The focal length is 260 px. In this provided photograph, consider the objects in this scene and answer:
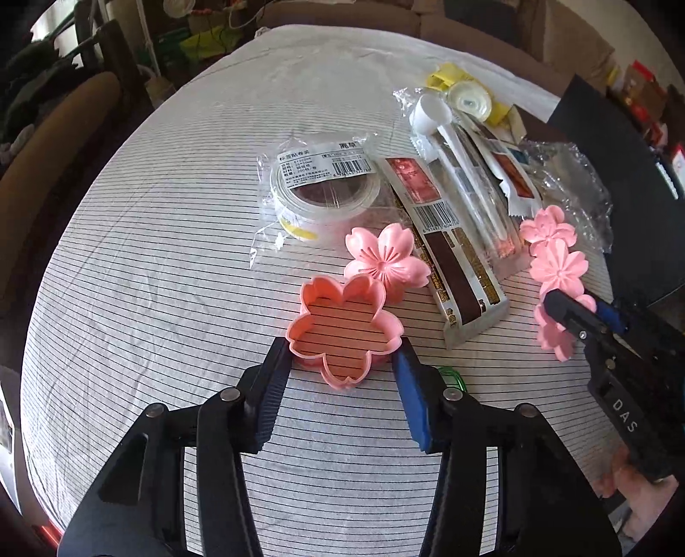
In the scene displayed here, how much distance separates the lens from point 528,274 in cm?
15.3

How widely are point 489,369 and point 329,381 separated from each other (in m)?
0.090

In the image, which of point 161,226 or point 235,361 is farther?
point 161,226

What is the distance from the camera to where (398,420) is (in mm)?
113

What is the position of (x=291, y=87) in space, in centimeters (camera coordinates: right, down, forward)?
(-5.3, -20.4, 22.9)

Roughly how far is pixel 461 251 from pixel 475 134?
0.383 ft

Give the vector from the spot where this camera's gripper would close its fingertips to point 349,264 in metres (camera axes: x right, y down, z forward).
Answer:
(0.005, -0.042, 0.016)

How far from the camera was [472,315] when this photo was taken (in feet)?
0.413

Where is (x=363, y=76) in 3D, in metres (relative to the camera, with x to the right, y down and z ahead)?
(0.028, -0.239, 0.251)

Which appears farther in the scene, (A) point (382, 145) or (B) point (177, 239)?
(A) point (382, 145)

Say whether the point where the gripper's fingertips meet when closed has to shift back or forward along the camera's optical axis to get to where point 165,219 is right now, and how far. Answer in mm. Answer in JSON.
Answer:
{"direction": "forward", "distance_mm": 21}

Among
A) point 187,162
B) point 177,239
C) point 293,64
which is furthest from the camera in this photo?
point 293,64

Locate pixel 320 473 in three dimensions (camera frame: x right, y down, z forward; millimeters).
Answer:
(-9, 93, 99)

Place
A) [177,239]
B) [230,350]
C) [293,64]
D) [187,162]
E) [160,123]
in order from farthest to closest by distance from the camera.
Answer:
[293,64] → [160,123] → [187,162] → [177,239] → [230,350]

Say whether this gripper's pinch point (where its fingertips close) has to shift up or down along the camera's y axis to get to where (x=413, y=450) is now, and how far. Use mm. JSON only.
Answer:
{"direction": "down", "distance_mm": 51}

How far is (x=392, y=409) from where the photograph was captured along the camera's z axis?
4.53 inches

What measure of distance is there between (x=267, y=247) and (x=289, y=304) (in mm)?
37

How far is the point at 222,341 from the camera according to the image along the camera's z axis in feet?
0.403

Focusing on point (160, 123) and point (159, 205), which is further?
point (160, 123)

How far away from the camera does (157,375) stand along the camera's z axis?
0.110 m

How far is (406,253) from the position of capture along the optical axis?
4.68 inches

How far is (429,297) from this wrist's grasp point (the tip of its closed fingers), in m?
0.056

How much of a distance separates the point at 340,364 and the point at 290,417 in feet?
0.117

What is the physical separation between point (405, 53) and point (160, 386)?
0.508 metres

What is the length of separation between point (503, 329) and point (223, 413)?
15.1 cm

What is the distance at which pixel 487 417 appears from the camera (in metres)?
0.067

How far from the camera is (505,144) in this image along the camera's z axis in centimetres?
20.1
